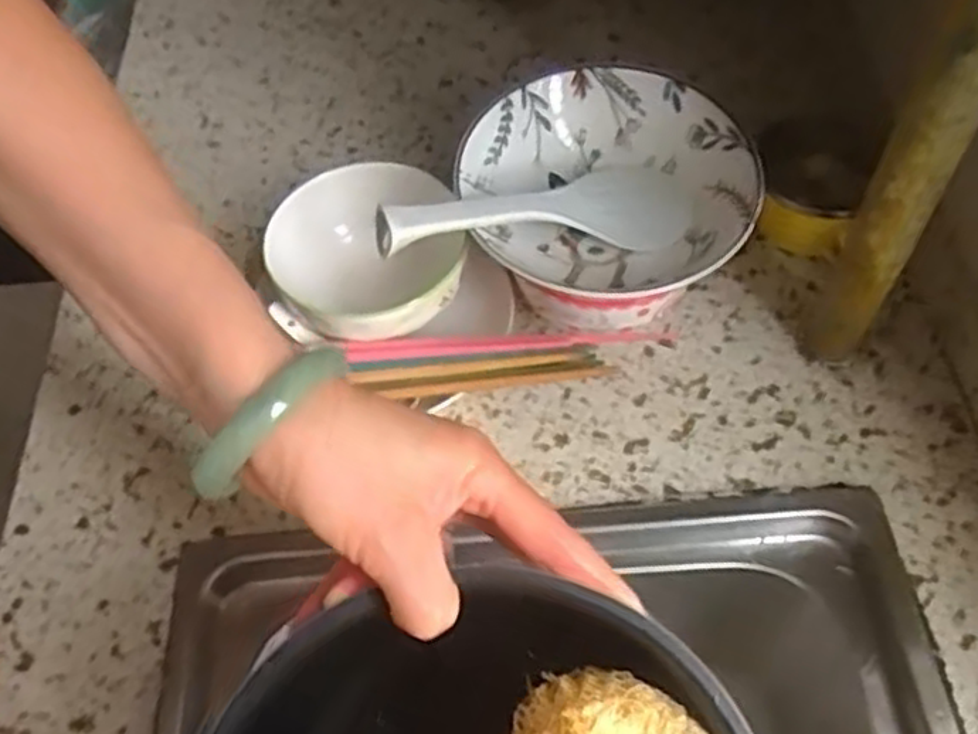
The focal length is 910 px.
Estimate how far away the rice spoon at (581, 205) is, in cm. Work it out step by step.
Edges: (375, 215), (692, 207)
True span across the view ≈ 18.8 cm
Span in pixels = √((692 - 375)² + (215 - 207)²) = 317 px
Depth = focal length · true span / span in pixels = 910 · 18.8 / 317 = 54.0 cm
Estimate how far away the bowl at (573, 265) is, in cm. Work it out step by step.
Edges: (454, 192), (764, 192)
True span across the view ≈ 19.1 cm
Span in pixels = 764 - 454 = 310 px
Depth = focal length · true span / span in pixels = 910 · 19.1 / 310 = 56.1 cm
